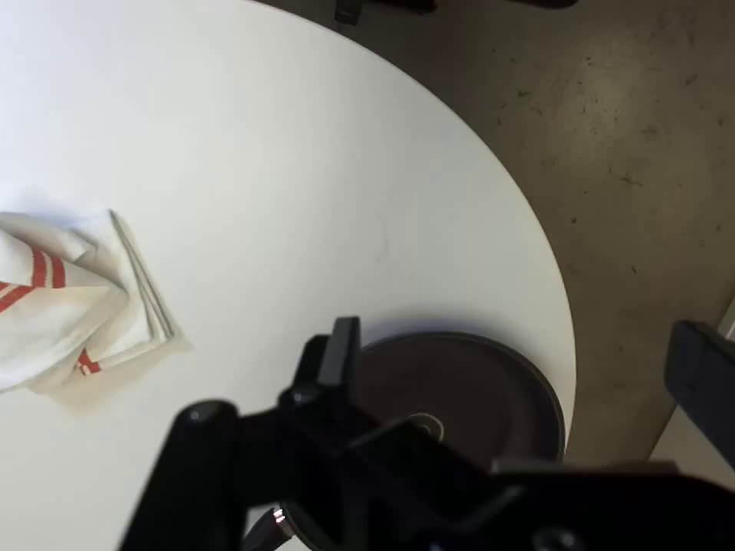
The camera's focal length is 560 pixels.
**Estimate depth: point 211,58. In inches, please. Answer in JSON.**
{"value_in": 19.2}

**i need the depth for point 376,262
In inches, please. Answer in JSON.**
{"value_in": 22.2}

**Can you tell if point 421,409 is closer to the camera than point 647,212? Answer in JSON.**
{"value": true}

